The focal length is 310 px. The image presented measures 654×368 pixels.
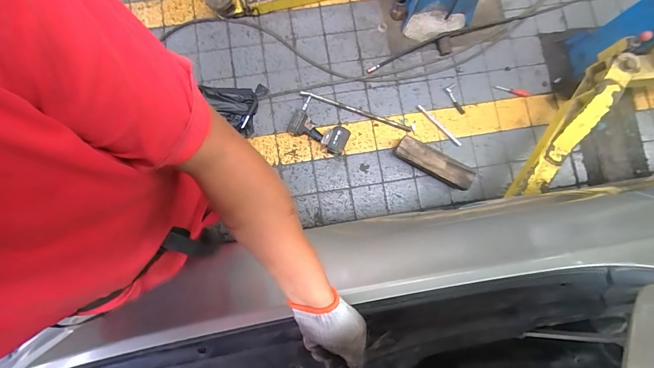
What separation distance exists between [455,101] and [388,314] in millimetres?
1289

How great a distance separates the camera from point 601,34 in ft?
4.324

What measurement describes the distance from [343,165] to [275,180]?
1124 millimetres

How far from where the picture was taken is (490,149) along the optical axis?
148.7 cm

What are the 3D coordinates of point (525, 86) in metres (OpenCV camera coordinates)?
(0.942, -0.462, 1.488)

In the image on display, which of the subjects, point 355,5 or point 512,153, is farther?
point 355,5

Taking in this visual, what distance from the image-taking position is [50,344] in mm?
601

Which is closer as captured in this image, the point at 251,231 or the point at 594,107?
the point at 251,231

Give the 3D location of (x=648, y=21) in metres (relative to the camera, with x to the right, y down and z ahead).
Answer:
(1.194, -0.604, 1.166)

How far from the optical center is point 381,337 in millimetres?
495

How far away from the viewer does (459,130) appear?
1.498m

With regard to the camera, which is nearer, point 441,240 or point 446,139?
point 441,240

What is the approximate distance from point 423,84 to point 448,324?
1.267m

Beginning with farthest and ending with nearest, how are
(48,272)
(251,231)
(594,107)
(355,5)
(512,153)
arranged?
(355,5), (512,153), (594,107), (251,231), (48,272)

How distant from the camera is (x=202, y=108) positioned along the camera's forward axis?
0.305m

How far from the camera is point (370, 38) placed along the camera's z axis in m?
1.553

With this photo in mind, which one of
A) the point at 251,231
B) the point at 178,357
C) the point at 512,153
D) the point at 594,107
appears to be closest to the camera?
the point at 251,231

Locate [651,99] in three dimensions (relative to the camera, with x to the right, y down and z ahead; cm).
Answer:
(156.1, -40.4, 150.9)

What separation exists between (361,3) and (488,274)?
159.8 centimetres

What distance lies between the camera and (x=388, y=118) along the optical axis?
149.9 centimetres

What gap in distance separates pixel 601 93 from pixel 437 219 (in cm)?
101.0

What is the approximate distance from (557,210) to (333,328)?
0.484m

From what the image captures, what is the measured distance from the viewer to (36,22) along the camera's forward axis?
174 millimetres
